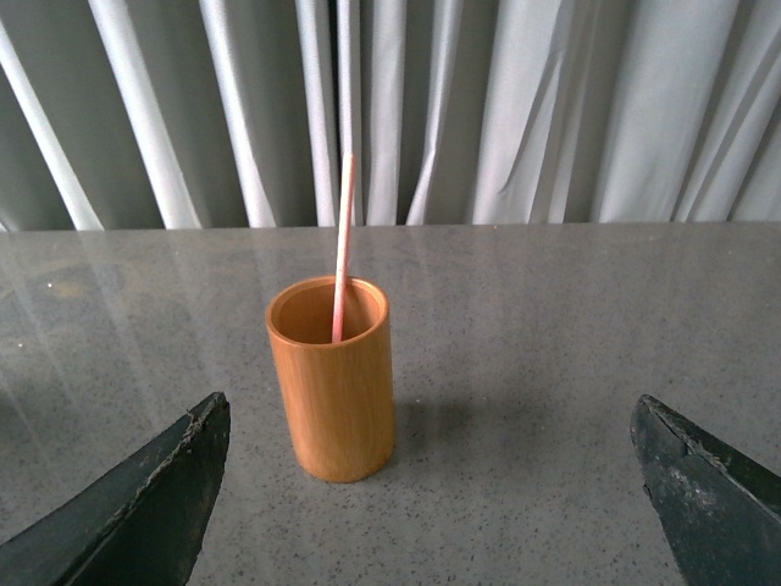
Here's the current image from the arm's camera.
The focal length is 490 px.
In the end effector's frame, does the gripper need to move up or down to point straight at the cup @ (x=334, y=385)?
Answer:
Down
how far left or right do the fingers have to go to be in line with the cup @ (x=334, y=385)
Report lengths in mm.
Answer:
Left 43 mm
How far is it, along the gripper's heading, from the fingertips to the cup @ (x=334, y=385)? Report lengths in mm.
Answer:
Approx. 159 mm
